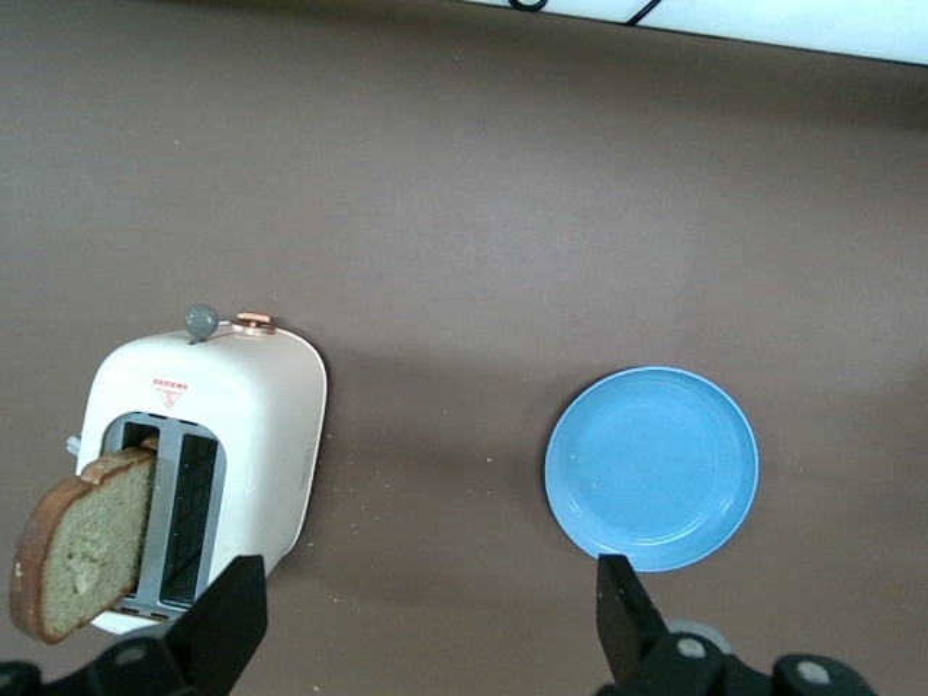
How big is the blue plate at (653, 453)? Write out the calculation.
Actual size ≈ 19.7 cm
Edges: (545, 469), (757, 469)
Size in the image = 757 - 545 = 212 px
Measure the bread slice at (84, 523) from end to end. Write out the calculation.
Actual size ≈ 10.6 cm
Edges: (64, 637), (95, 461)
Size in the image = √((95 - 64)² + (637 - 461)²) = 179 px
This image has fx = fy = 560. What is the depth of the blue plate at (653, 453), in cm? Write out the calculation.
Distance from the camera = focal length × actual size / size in the image = 560 × 19.7 / 212 = 52.0 cm
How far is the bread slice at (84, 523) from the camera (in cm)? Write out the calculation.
Distance from the camera = focal length × actual size / size in the image = 560 × 10.6 / 179 = 33.2 cm
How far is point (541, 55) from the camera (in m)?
0.507
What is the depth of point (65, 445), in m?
0.553
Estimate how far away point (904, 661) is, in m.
0.562
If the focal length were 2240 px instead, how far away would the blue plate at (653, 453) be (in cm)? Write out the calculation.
Distance from the camera = focal length × actual size / size in the image = 2240 × 19.7 / 212 = 208.2 cm
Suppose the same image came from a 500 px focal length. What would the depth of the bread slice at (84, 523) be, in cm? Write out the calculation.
Distance from the camera = focal length × actual size / size in the image = 500 × 10.6 / 179 = 29.6 cm
